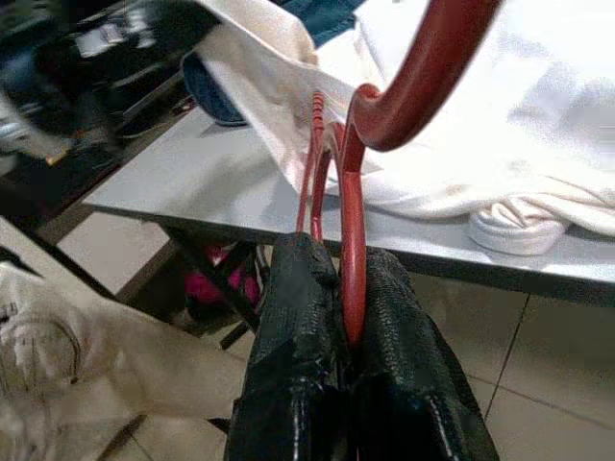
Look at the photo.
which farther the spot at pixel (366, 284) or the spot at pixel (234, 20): The spot at pixel (234, 20).
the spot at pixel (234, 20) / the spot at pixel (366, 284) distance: 17 cm.
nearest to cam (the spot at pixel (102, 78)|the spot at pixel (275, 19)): The spot at pixel (102, 78).
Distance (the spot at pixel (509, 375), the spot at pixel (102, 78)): 91 cm.
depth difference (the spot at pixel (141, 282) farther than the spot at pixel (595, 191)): 79 cm.
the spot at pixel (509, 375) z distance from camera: 82 cm.
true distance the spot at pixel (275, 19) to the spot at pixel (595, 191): 17 cm.
